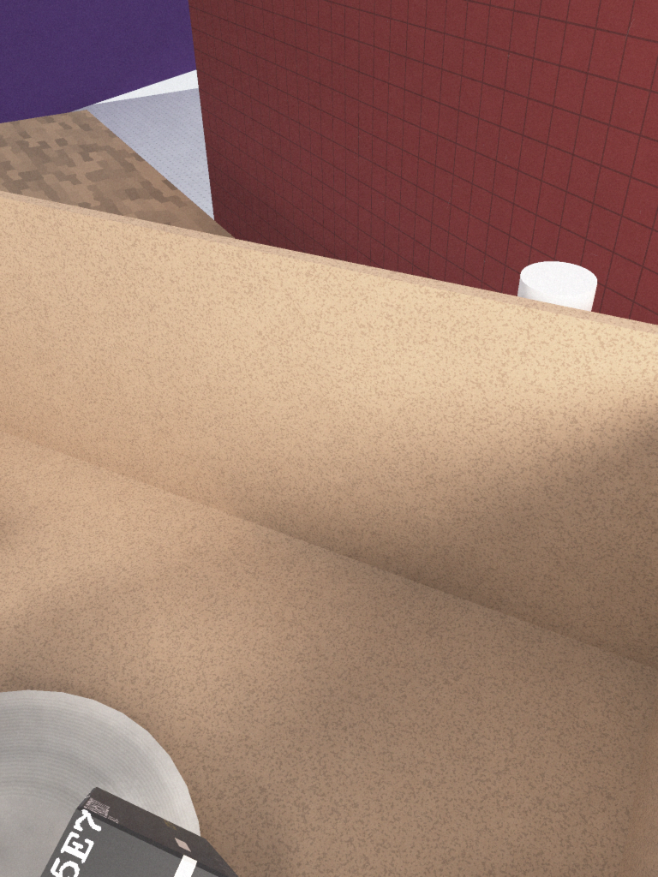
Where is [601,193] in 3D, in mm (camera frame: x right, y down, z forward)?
(200, -179, 555)

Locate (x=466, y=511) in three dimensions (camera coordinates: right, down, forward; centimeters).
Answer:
(6.3, 3.4, 34.6)

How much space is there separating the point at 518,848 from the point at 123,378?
11.33 inches

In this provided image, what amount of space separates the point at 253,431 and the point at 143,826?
0.754 ft

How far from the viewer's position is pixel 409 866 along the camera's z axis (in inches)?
11.15

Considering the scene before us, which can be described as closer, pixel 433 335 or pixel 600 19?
pixel 433 335

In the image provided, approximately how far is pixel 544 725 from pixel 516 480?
10.7cm

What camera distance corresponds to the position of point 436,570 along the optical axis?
1.243 feet

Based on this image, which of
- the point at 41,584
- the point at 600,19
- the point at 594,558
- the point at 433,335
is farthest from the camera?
the point at 600,19

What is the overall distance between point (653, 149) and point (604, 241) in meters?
0.077

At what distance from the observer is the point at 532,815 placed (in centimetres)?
29.7

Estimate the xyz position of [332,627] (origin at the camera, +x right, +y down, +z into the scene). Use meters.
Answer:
(0.002, 0.092, 0.369)

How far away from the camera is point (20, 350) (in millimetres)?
436

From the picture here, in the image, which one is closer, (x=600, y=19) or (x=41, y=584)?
(x=41, y=584)

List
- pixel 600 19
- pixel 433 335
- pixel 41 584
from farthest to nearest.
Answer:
pixel 600 19 > pixel 41 584 > pixel 433 335

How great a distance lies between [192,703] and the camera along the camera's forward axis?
1.110 feet

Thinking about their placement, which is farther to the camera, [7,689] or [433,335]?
[7,689]

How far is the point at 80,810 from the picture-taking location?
15.1 centimetres

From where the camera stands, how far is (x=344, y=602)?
38.1cm

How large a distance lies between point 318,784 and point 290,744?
21 millimetres

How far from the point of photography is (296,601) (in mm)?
382

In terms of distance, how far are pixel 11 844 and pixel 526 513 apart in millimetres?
244

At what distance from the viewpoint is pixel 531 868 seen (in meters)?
0.282
